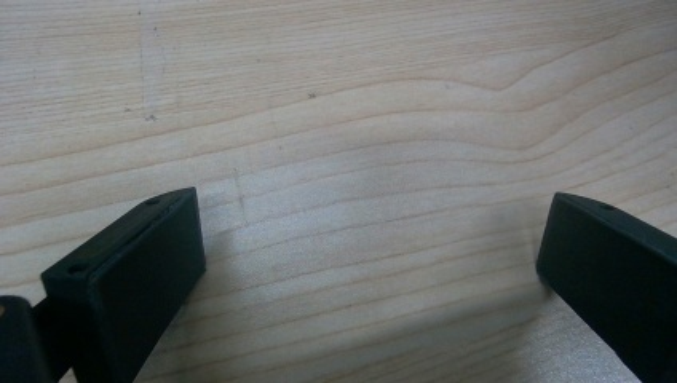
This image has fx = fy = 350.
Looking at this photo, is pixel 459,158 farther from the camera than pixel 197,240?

Yes.

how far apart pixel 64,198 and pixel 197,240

Just about 5.7cm.

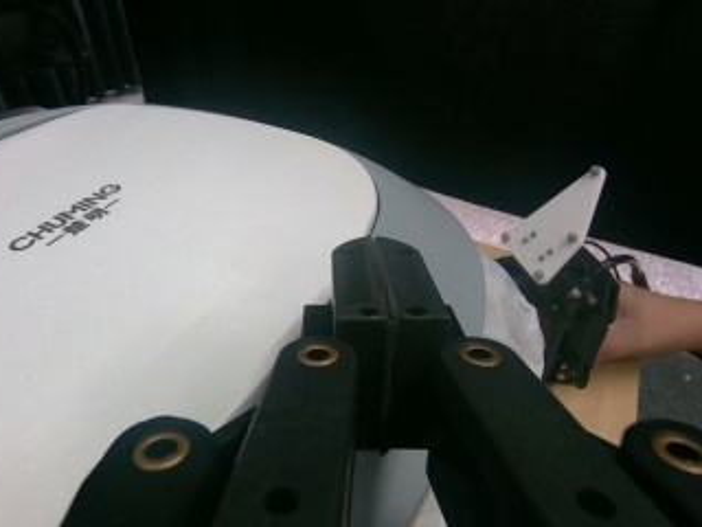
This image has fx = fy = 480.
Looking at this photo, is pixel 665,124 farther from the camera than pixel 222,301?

Yes.

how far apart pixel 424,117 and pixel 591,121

Just about 42.7cm.

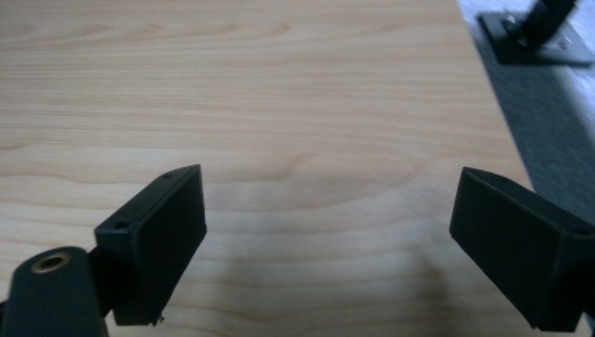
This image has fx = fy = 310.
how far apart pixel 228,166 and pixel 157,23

Just about 12.6cm.

